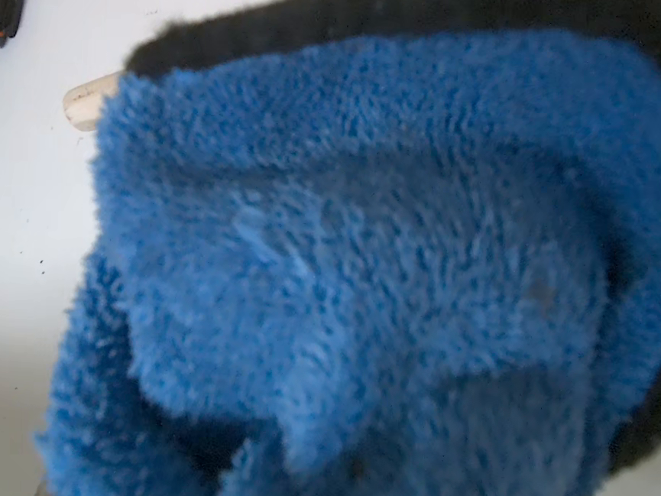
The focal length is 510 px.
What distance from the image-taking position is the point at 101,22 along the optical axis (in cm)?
34.0

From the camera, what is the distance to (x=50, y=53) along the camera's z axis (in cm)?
35.2

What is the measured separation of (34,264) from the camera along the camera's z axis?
0.31 m

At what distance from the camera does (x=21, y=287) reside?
30.6 cm

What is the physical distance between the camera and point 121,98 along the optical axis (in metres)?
0.07

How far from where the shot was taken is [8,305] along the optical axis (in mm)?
307

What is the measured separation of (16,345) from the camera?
0.30 meters

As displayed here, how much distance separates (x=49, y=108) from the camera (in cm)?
33.8
